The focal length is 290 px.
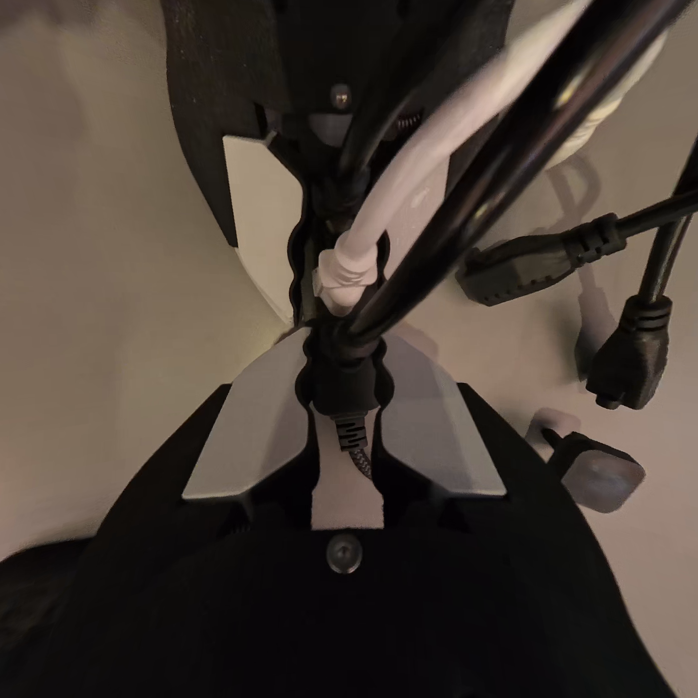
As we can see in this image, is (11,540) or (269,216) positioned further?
(11,540)

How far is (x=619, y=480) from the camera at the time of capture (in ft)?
0.49

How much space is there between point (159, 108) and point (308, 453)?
0.20 meters

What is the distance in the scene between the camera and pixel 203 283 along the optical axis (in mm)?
168

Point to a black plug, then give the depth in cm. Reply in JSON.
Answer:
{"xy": [340, 381], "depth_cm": 14.2}

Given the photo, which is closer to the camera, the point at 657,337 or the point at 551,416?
the point at 657,337

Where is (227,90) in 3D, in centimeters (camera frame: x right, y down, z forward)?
(-3.5, -7.5, 8.5)

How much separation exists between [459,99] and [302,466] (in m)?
0.09

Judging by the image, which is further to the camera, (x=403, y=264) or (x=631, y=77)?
(x=631, y=77)

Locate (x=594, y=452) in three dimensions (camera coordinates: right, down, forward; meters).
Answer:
(0.123, 0.052, 0.147)

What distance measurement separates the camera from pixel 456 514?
0.200 ft

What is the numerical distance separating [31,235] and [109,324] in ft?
0.20

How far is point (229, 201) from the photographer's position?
108 millimetres

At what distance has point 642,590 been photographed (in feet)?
0.68

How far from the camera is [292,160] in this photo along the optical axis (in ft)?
0.33

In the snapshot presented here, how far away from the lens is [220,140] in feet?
0.31

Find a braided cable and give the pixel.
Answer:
(358, 461)

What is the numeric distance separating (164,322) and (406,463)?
0.16 meters

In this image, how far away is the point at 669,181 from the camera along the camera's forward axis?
0.598ft

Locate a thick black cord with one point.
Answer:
(491, 181)
